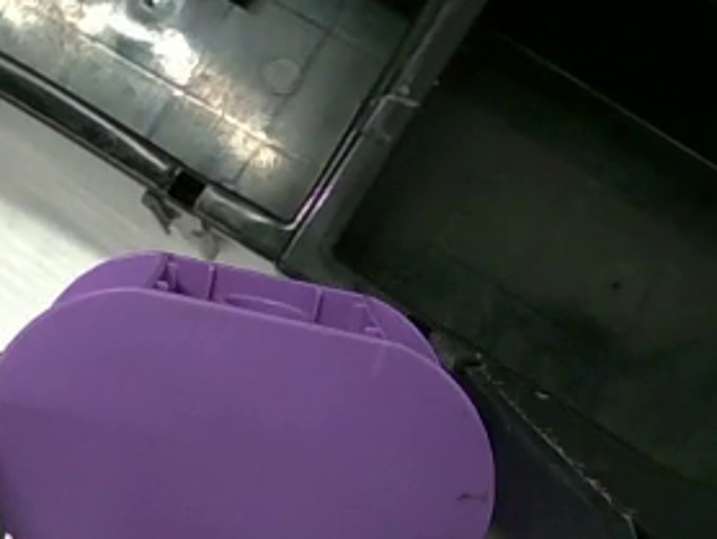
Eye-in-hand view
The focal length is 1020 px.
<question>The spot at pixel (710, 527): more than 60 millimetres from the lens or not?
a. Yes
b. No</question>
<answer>a.</answer>
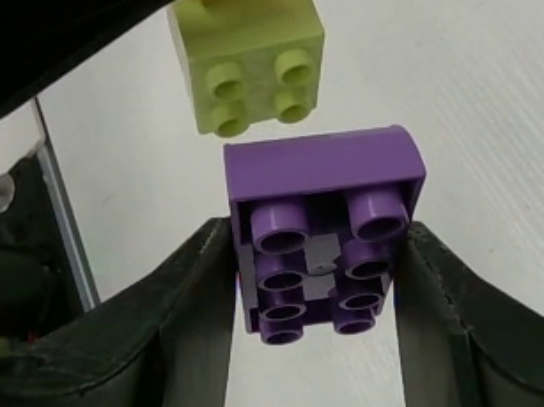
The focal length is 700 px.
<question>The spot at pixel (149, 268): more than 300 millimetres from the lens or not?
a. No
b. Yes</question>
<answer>b.</answer>
